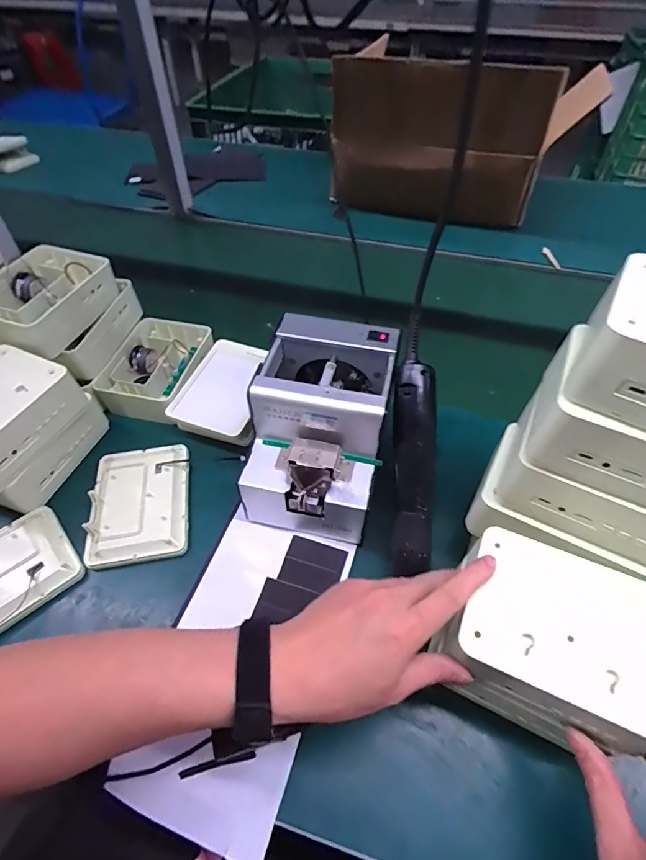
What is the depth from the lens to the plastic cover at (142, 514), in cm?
47.2
